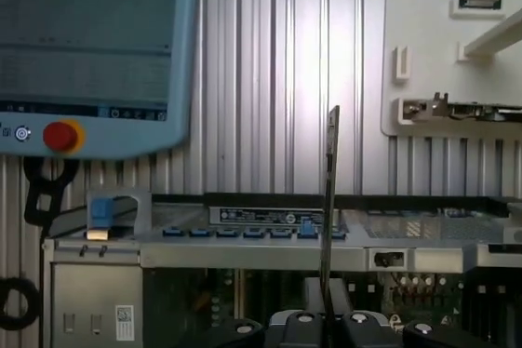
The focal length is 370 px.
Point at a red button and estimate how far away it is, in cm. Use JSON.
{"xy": [60, 137], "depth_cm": 37.7}
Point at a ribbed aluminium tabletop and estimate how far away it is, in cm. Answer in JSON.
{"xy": [278, 65], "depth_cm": 42.1}
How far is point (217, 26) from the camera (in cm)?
42.4
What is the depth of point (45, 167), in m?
0.437
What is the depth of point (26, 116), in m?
0.399
